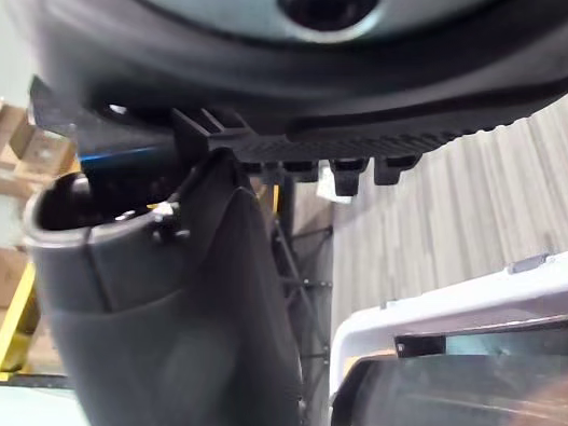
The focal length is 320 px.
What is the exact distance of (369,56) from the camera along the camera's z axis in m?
0.051

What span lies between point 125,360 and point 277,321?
32mm

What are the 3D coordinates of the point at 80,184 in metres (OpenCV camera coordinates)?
(-0.040, -0.005, 0.065)

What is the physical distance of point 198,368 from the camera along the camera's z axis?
6.0 cm

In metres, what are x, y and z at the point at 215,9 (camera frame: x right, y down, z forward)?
(-0.010, -0.028, 0.046)

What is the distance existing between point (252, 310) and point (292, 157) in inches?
1.55

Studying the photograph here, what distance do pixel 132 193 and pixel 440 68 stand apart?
0.059m

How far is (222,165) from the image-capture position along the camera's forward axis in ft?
0.216

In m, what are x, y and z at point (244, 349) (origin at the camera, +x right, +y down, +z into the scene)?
(-0.008, 0.028, 0.066)

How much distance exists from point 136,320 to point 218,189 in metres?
0.027

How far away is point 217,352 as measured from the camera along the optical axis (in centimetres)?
6.2

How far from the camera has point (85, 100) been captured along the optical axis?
5.9 centimetres

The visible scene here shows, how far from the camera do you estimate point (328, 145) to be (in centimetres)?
7.9

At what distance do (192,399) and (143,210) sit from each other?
3.7 centimetres

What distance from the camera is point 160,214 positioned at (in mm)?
51

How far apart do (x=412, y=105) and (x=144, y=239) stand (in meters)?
0.051

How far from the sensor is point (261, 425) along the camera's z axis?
2.87 inches

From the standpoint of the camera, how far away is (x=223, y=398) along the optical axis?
0.212 ft
